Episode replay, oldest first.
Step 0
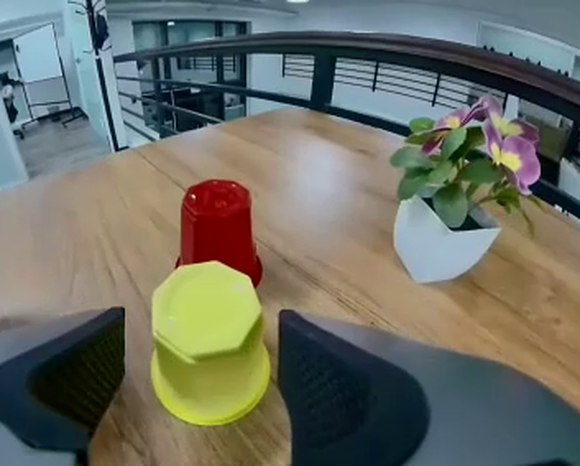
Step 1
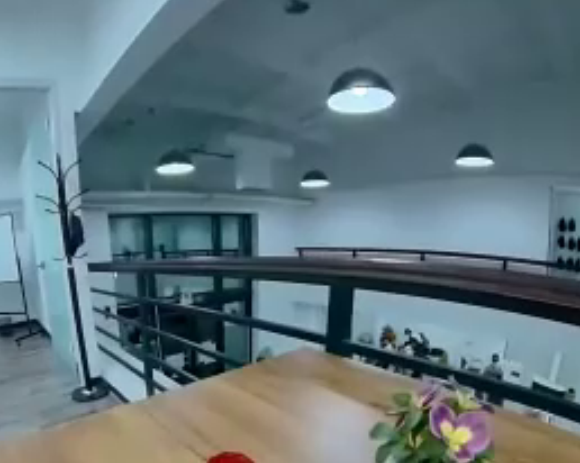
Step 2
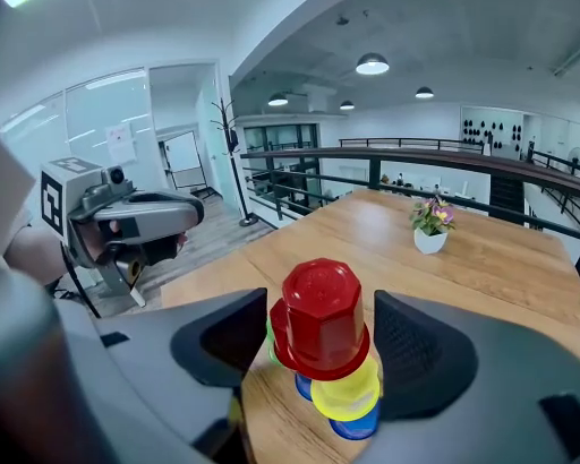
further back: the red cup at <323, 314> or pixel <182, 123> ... pixel <182, 123>
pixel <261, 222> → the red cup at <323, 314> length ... 254.2 cm
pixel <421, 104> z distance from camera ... 326.6 cm
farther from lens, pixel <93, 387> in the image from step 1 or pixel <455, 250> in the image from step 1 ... pixel <455, 250> in the image from step 1
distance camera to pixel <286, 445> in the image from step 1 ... 40.6 cm
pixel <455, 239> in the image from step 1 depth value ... 553.4 cm
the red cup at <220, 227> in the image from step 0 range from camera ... 14.9 cm
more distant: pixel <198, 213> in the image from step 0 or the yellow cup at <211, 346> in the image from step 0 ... pixel <198, 213> in the image from step 0
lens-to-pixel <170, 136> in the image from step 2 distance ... 360.2 cm
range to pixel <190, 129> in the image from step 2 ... 368.7 cm
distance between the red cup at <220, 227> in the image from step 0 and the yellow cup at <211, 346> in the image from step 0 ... 7.7 cm
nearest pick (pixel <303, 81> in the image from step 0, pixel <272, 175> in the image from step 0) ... pixel <272, 175> in the image from step 0
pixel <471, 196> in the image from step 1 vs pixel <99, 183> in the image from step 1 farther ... pixel <471, 196> in the image from step 1
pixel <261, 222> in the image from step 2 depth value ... 256.8 cm
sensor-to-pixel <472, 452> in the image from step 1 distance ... 23.9 cm
